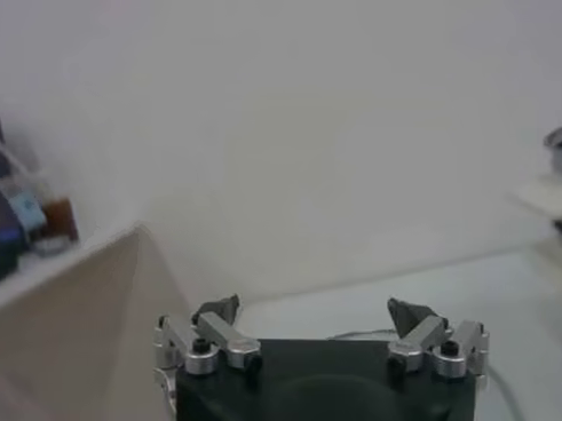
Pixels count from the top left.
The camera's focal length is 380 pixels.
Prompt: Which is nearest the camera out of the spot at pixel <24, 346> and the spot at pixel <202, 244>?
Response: The spot at pixel <202, 244>

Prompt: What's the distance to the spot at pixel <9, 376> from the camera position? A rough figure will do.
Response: Approximately 0.88 m

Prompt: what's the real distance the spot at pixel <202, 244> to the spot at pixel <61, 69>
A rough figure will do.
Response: Approximately 0.38 m

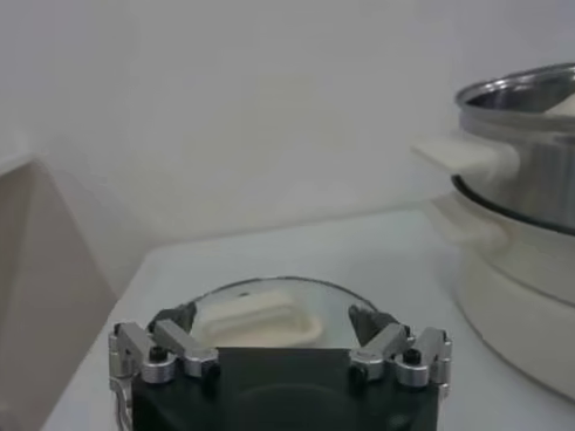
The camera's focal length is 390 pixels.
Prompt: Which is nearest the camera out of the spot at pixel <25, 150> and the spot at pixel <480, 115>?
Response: The spot at pixel <480, 115>

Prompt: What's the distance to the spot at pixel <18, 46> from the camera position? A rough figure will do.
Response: Approximately 0.55 m

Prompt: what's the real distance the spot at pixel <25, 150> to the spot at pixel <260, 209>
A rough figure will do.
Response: Approximately 0.41 m

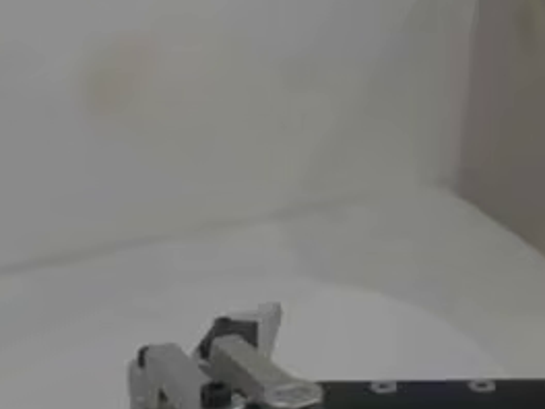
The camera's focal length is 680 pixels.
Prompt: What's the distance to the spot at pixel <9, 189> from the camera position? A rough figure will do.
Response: Approximately 0.58 m

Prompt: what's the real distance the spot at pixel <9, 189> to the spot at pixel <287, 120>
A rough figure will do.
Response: Approximately 0.23 m

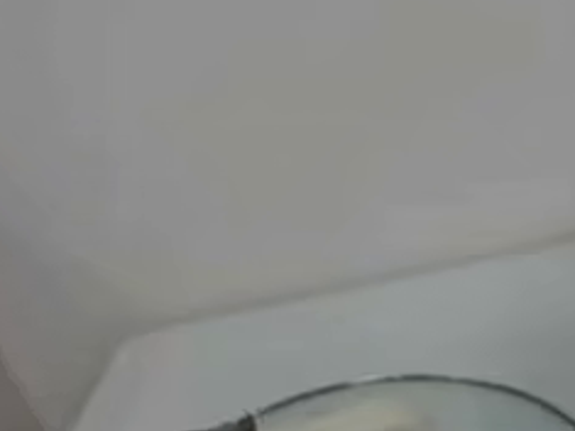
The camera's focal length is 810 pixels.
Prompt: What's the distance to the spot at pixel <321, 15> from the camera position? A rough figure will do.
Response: Approximately 0.62 m

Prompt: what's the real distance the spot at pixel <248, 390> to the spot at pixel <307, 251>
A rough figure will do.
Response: Approximately 0.15 m

